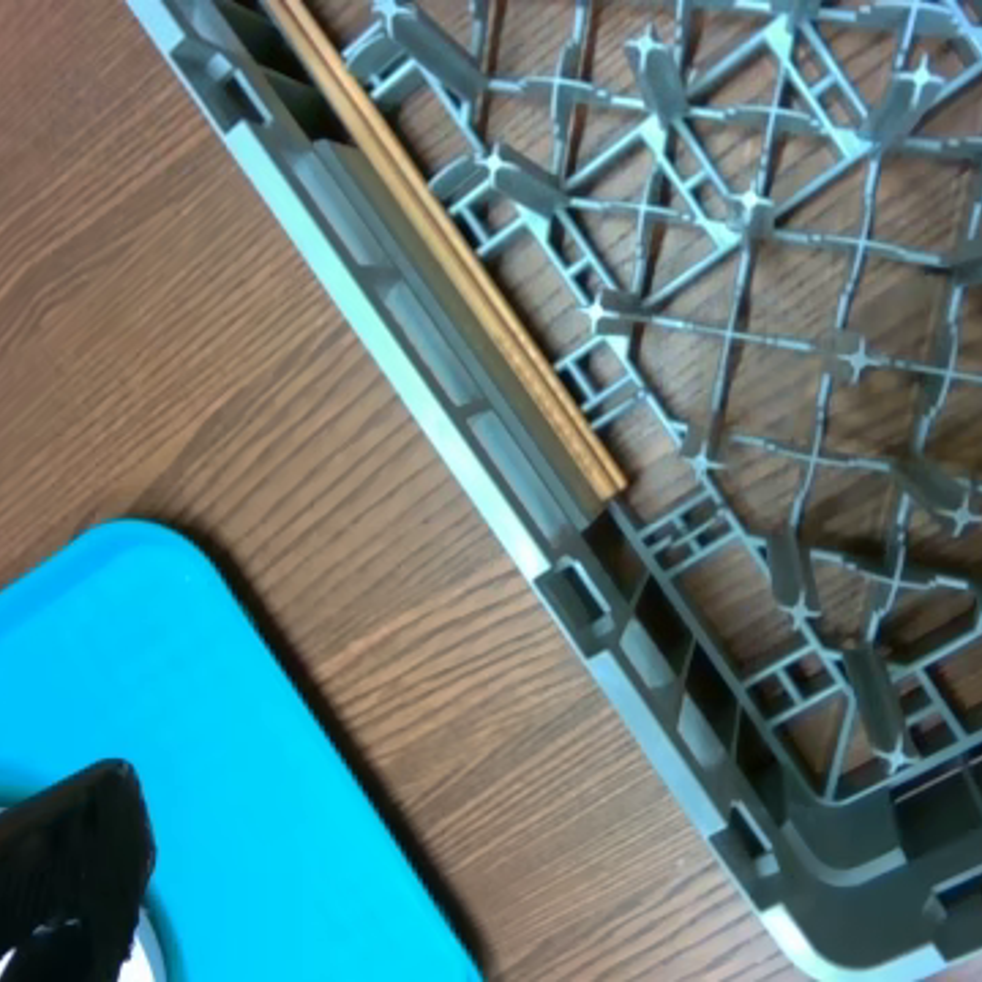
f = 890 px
the grey dish rack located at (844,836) above/below tool axis (wrist cam) (millimetres; positive means down)	179
the grey dish rack range from camera (millimetres)	323
lateral correction for the grey dish rack	right
